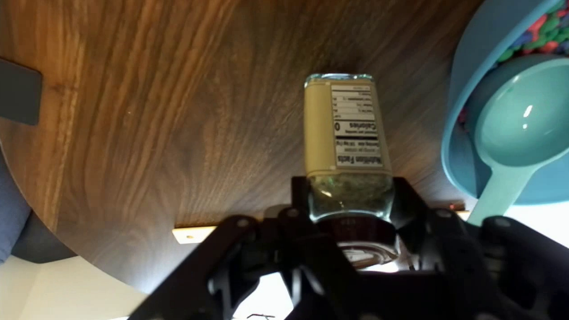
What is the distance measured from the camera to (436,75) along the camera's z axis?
21.3cm

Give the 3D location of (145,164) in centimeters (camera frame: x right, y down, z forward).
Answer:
(-11.2, 0.4, 26.5)

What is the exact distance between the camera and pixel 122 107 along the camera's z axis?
22.0cm

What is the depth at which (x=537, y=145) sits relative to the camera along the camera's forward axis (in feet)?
0.607

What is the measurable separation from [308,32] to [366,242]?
118 mm

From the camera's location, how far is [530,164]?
0.184m

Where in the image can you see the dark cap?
[358, 229]

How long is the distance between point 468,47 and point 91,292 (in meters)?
1.472

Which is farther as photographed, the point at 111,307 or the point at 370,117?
the point at 111,307

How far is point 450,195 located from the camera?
32.6 cm

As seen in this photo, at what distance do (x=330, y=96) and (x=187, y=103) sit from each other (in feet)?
0.326

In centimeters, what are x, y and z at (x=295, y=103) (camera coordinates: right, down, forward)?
(0.7, -3.9, 22.4)

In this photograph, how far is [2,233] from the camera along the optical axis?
3.496ft

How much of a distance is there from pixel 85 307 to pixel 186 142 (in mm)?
1308

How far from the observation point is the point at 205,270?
0.093 metres

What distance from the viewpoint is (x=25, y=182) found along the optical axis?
27.4 centimetres

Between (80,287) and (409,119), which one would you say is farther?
(80,287)

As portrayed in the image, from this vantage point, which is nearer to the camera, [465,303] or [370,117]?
[465,303]
